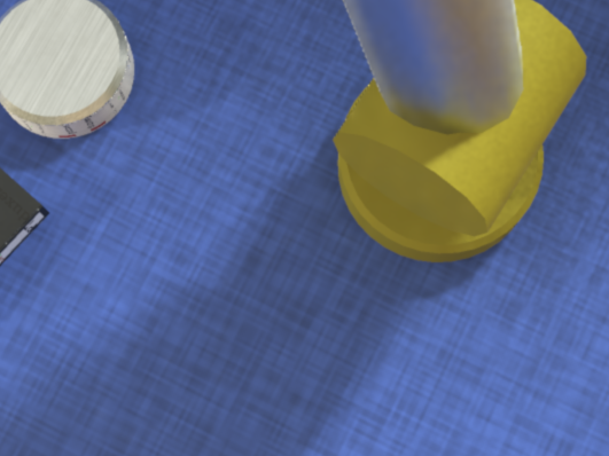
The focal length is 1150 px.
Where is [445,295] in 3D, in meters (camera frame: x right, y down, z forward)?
(0.083, 0.039, 0.675)

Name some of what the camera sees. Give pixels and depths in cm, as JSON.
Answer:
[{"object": "can", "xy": [60, 63], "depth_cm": 67.0}]

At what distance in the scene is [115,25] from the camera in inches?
26.63

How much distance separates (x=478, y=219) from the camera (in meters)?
0.553

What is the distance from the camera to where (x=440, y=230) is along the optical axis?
0.647m

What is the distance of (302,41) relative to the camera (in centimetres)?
70.9

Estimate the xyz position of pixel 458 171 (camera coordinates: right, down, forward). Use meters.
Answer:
(0.071, -0.026, 0.531)

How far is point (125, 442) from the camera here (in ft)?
2.156

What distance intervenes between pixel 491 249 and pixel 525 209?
39 millimetres

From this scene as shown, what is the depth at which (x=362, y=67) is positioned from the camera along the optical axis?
70.6 centimetres

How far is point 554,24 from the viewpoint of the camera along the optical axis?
547mm

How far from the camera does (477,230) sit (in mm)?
572
